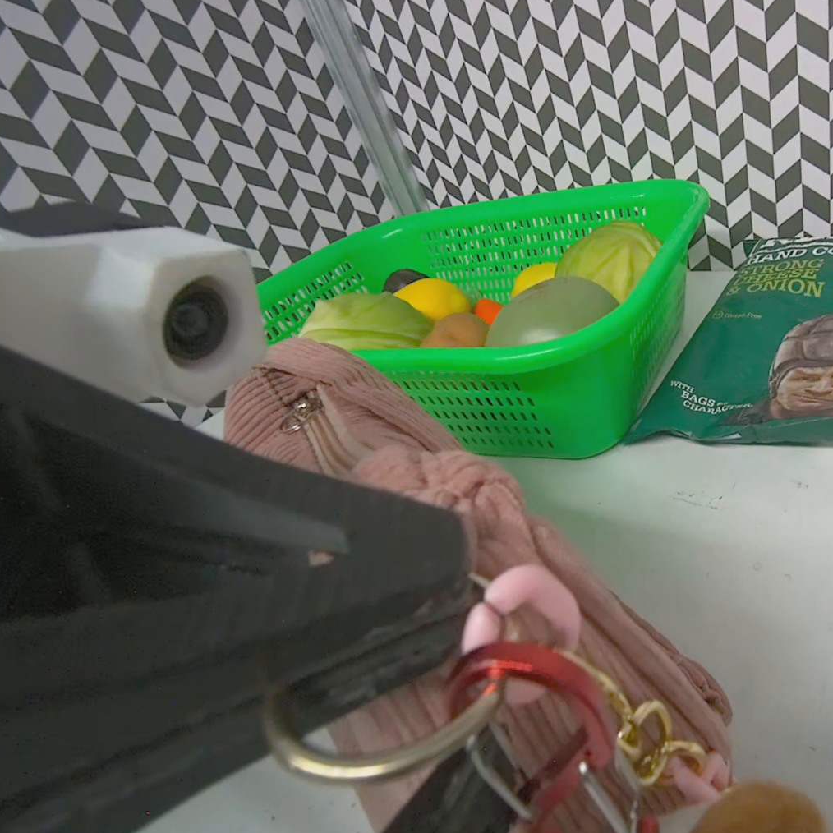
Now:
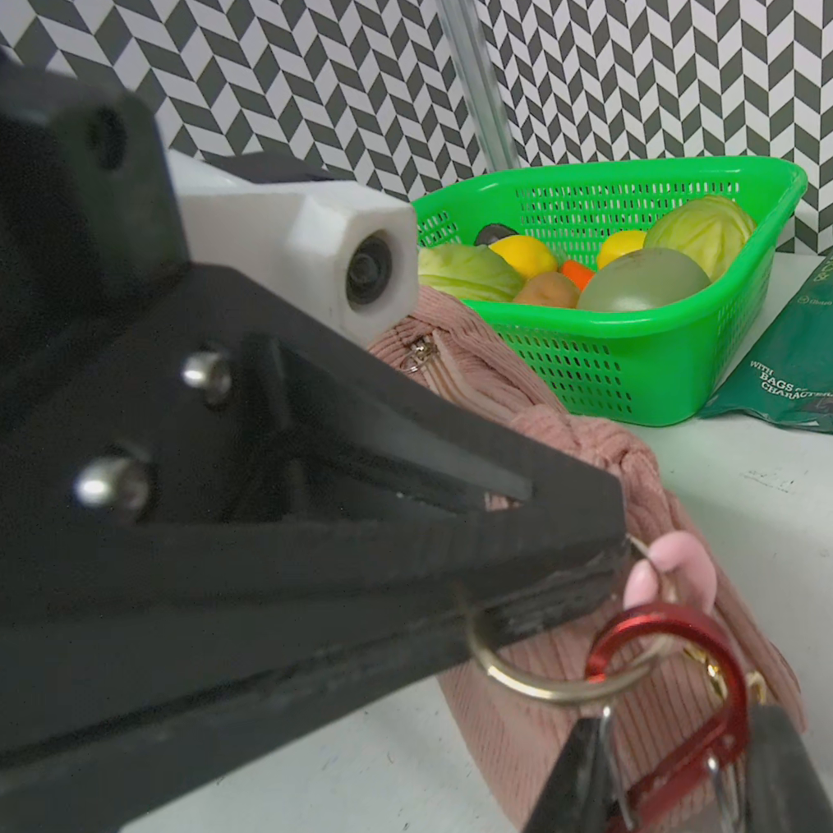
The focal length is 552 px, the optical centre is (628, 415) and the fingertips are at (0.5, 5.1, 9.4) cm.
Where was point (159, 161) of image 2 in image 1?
out of view
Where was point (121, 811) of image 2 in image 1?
out of view
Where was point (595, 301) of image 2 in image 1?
[503, 337]
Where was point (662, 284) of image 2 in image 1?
[569, 313]
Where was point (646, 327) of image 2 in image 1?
[554, 357]
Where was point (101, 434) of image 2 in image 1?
out of view
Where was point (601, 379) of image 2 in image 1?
[517, 417]
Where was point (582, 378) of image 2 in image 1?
[497, 418]
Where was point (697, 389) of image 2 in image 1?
[619, 416]
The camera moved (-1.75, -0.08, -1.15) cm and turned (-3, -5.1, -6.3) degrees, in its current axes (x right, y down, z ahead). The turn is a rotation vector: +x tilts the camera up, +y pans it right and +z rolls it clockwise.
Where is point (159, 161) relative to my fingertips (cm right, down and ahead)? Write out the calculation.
In image 1: out of view, so can't triangulate
Estimated depth ≈ 8.7 cm
Right of the camera ≈ -7.5 cm
Down from the camera ≈ -3.8 cm
Offset = (right, down, depth) - fingertips = (-7.5, -3.8, 8.7) - (0.5, 5.1, 9.4) = (-8.0, -8.9, -0.7) cm
If I closed now, would that point be between the fingertips? no
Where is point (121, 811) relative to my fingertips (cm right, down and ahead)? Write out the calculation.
In image 1: out of view, so can't triangulate
Estimated depth ≈ 7.6 cm
Right of the camera ≈ -7.1 cm
Down from the camera ≈ 5.1 cm
Offset = (right, down, depth) - fingertips = (-7.1, 5.1, 7.6) - (0.5, 5.1, 9.4) = (-7.6, 0.0, -1.8) cm
If I closed now, would that point be between the fingertips? no
